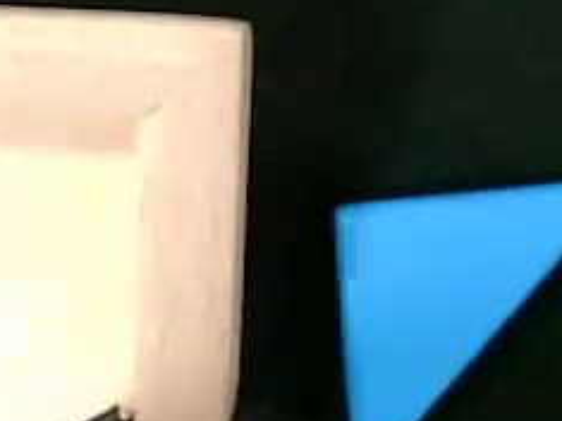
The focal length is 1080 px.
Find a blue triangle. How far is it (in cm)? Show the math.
Position in the image: (436, 269)
Endpoints: (355, 206), (495, 329)
Apparent size = sqrt((495 - 355)^2 + (329 - 206)^2) = 186 px
Real size ≈ 2.4 cm
Distance from the camera = focal length * real size / apparent size = 1080 * 2.4 / 186 = 13.9 cm
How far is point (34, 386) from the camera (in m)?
0.136
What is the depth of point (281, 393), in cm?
14.5
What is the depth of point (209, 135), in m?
0.116
